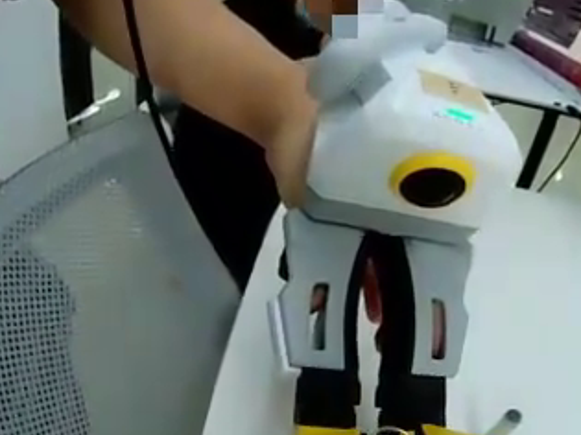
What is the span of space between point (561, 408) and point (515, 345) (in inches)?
2.86

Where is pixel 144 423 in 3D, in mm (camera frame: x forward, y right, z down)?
(214, -100, 125)

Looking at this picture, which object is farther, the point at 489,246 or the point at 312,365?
the point at 489,246

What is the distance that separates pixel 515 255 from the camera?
39.4 centimetres

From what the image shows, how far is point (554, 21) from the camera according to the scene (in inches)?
21.90

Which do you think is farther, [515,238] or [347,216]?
[515,238]

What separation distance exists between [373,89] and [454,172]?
3.8 cm

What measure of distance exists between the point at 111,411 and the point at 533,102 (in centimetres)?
60.6

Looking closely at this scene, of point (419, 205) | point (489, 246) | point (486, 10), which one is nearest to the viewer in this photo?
point (419, 205)

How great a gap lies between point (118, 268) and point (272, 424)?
0.465 ft

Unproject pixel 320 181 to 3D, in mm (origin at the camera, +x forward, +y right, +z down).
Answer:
(139, 10, -13)

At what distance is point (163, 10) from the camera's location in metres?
0.210

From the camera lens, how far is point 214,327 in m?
0.301

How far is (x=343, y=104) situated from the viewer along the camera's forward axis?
13.5 centimetres

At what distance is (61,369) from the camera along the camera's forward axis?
177mm

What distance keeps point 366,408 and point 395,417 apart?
124 millimetres

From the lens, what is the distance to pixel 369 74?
127 millimetres

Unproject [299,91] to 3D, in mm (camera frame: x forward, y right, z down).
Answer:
(212, 3, -71)

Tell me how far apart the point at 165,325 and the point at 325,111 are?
0.187 metres

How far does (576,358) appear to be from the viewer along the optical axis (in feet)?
0.880

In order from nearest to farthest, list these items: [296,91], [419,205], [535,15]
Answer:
[419,205] < [296,91] < [535,15]

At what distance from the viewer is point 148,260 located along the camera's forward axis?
0.827 feet

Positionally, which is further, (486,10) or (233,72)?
(486,10)
